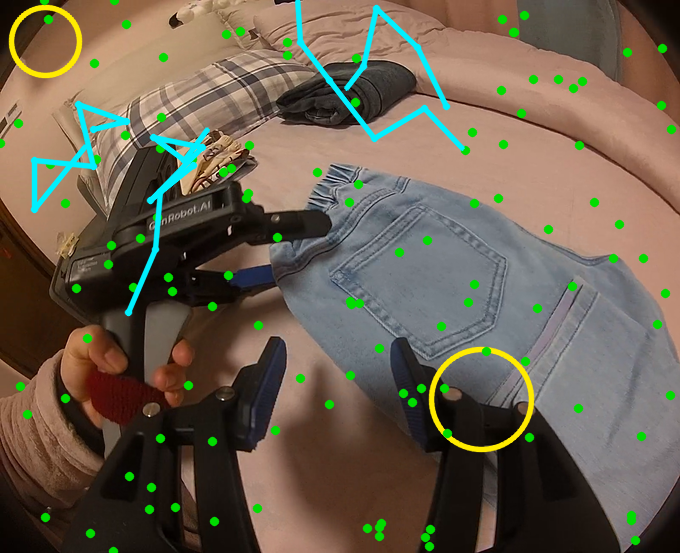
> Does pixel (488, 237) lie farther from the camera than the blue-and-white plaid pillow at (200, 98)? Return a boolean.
False
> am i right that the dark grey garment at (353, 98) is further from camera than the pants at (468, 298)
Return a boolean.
True
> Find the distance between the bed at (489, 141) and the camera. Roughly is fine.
It's 11 in away.
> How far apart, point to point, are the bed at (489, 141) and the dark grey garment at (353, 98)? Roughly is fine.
About 8 in, straight-line.
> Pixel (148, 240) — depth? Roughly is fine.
Estimated at 4 in.
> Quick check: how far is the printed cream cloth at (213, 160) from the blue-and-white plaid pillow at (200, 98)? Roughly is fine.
I get 10 in.
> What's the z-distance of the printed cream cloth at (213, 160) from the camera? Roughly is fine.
13 in from the camera.
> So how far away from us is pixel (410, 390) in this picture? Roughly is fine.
Its depth is about 3 in.
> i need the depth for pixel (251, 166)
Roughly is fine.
Close to 14 in.
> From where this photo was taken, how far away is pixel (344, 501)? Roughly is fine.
About 4 in.
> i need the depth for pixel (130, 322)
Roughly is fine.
Estimated at 5 in.
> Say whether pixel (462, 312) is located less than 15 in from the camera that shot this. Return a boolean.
True
